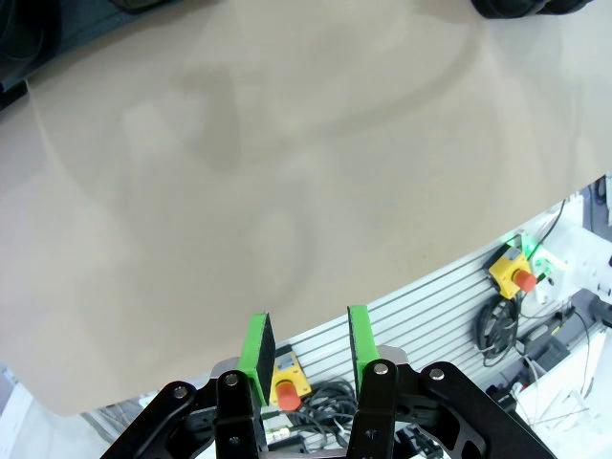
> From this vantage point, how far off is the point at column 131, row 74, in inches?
The camera is 10.7 inches from the point at column 131, row 74.
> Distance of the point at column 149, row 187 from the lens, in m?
0.315 metres or so.
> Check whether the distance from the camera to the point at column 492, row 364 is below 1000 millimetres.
Yes
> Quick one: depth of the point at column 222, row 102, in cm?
Estimated at 30.5 centimetres.
